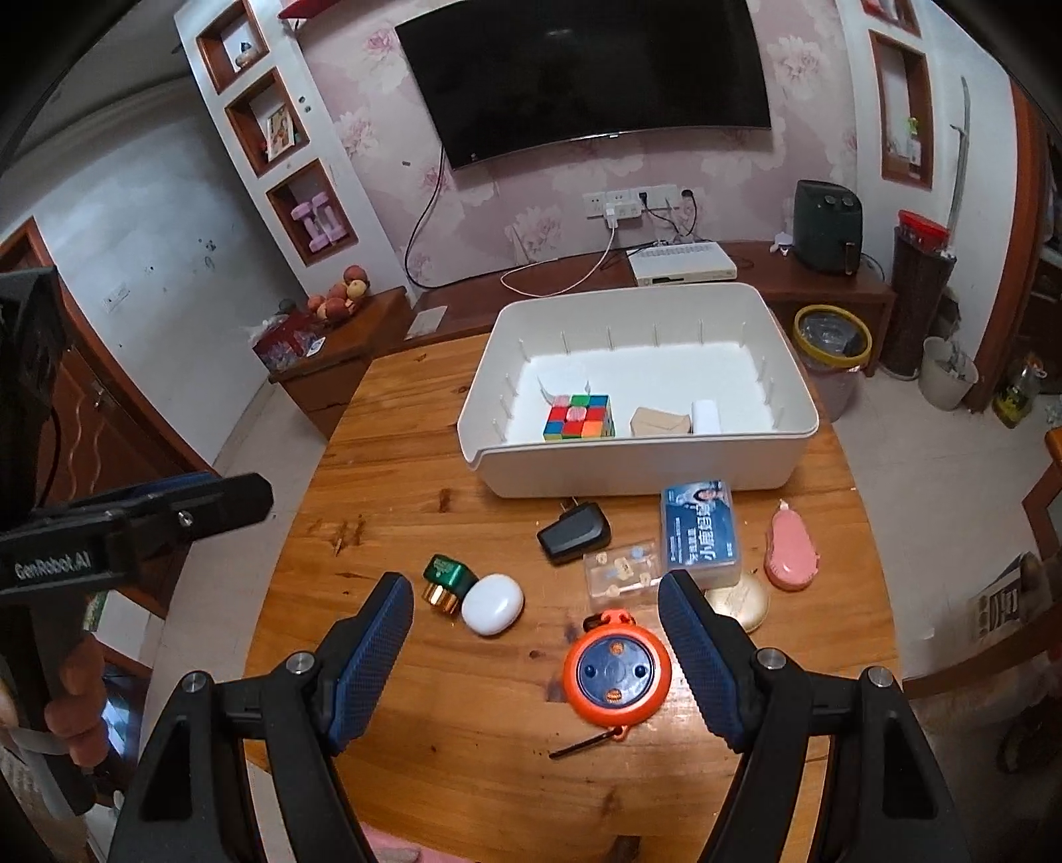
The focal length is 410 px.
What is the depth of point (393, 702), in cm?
29.9
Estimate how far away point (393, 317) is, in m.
1.30
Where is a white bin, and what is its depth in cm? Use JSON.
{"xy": [669, 346], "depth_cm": 48.0}
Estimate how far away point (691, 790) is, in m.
0.21
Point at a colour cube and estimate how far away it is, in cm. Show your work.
Position in the image: (577, 417)
Endpoints: (548, 417), (611, 416)
Span in the image = sqrt((611 - 548)^2 + (417 - 416)^2) = 63 px
True span ≈ 5.8 cm
Depth = focal length * true span / span in the image = 410 * 5.8 / 63 = 37.7 cm
